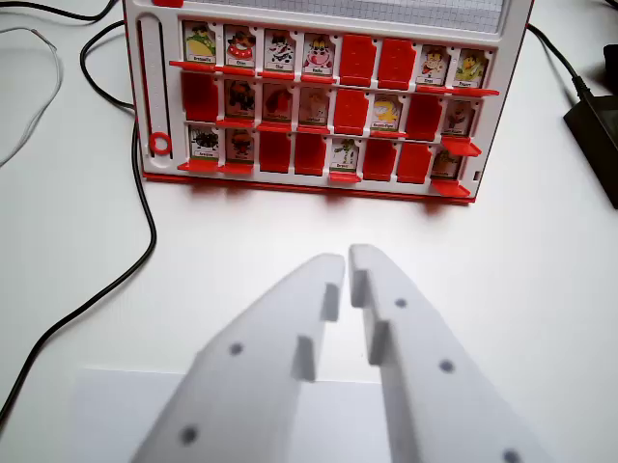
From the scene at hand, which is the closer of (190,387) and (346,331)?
(190,387)

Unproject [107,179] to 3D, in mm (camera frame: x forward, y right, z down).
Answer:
(305, -186, -38)

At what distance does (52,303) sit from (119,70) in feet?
0.82

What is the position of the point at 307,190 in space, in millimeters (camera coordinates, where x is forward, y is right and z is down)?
(319, -5, -30)

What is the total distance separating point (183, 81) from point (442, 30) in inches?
8.16

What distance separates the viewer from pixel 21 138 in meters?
0.32

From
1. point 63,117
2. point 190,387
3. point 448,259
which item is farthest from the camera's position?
point 63,117

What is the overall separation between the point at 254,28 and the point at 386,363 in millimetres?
268

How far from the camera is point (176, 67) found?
26.6 cm

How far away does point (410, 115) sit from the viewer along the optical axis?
0.938 feet

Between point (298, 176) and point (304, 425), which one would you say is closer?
point (304, 425)

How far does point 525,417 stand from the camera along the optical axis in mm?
237

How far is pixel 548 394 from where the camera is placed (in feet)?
0.81

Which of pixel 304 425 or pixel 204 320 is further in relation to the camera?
pixel 204 320

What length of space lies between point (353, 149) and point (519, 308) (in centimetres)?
19.4

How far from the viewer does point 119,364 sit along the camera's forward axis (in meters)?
0.24

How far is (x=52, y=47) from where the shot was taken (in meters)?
0.37

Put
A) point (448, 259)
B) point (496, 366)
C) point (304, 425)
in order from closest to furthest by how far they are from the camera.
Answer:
point (304, 425) → point (496, 366) → point (448, 259)

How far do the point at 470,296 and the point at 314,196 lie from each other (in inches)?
6.33

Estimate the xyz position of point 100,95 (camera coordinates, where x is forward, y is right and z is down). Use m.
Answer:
(0.344, -0.217, -0.131)

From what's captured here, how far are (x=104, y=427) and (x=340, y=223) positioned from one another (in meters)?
0.23

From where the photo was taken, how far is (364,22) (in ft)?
0.84

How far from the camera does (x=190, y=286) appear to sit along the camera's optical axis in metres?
0.27
